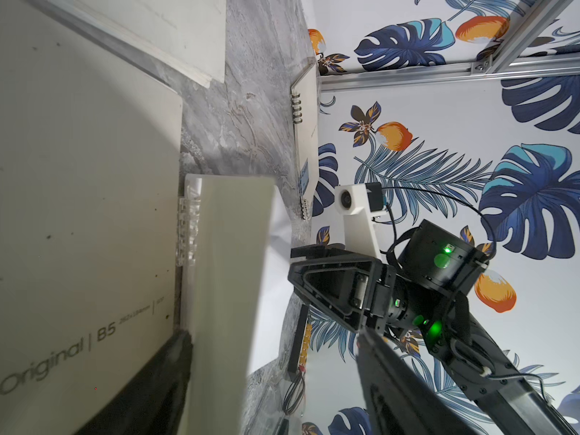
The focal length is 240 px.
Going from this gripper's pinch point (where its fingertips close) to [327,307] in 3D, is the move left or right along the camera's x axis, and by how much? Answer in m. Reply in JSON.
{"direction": "right", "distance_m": 0.044}

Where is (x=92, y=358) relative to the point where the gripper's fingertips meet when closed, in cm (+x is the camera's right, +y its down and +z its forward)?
(-9.0, 1.7, 1.7)

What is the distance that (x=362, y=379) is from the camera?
0.10 m

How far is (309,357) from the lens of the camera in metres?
0.71

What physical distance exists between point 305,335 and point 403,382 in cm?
53.6

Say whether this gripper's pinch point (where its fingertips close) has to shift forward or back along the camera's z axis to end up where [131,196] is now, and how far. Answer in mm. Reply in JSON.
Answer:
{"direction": "forward", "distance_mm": 29}

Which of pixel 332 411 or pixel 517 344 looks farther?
pixel 332 411

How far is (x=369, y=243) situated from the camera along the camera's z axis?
0.976 feet

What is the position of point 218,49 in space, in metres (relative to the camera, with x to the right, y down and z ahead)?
(-0.055, -0.120, 0.178)

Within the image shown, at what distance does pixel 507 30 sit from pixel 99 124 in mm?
712

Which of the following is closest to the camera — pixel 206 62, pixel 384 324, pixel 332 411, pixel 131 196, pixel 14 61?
pixel 14 61

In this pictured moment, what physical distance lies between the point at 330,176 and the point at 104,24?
63.7 cm

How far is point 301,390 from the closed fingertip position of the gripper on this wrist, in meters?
0.56

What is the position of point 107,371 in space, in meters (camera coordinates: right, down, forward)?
(-0.094, 0.073, 0.123)

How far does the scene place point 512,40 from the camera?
0.48 meters

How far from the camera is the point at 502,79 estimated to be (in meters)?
0.59

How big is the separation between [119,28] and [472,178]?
71.9cm

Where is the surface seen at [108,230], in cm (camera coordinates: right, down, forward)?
(-9.0, 0.6, 11.6)

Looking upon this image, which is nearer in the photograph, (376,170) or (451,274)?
(451,274)

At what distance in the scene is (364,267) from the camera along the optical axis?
25.7cm

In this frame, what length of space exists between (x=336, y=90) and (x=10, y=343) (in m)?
0.77

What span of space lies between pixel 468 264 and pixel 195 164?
1.017 ft

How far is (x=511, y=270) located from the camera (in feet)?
1.92

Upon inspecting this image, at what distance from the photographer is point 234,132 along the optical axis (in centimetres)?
22.4

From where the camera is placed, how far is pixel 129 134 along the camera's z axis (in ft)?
0.40

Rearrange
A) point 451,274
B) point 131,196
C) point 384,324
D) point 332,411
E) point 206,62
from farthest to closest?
point 332,411
point 451,274
point 384,324
point 206,62
point 131,196

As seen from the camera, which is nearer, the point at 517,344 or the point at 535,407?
the point at 535,407
